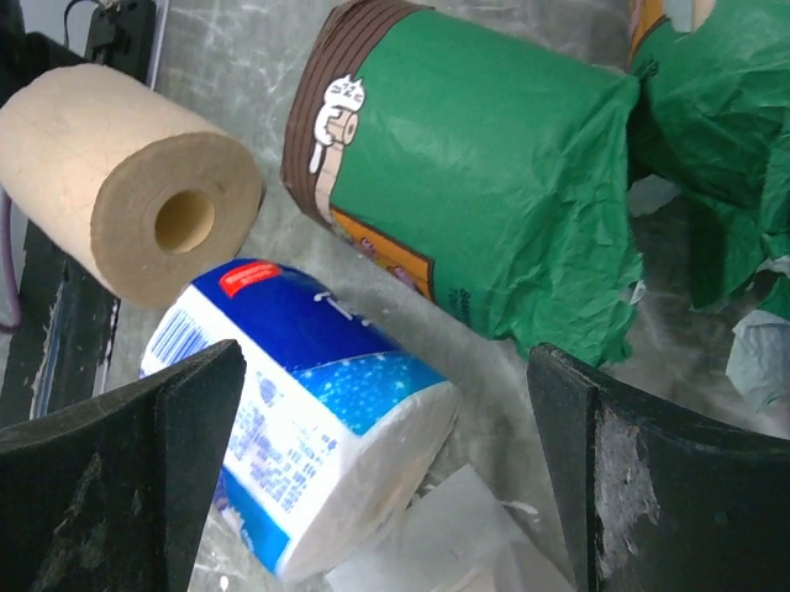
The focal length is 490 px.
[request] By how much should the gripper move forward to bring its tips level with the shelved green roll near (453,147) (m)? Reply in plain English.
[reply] Counting only the direction the gripper points, the shelved green roll near (453,147) is ahead of the jaw tips by 0.065 m.
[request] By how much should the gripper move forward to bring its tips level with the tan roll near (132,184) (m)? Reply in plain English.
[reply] Counting only the direction the gripper points, the tan roll near (132,184) is ahead of the jaw tips by 0.114 m.
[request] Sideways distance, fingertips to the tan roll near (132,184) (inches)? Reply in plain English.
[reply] Measured left/right from the fingertips, the tan roll near (132,184) sits 5.3 in left.
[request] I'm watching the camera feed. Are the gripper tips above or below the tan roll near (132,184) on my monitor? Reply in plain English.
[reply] The gripper tips appear below the tan roll near (132,184) in the photo.
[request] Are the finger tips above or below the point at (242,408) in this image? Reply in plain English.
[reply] The finger tips appear above the point at (242,408) in the image.
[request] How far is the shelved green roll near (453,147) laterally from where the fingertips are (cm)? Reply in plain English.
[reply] I need to move sideways to line up with the shelved green roll near (453,147), and the move is 2.0 cm right.
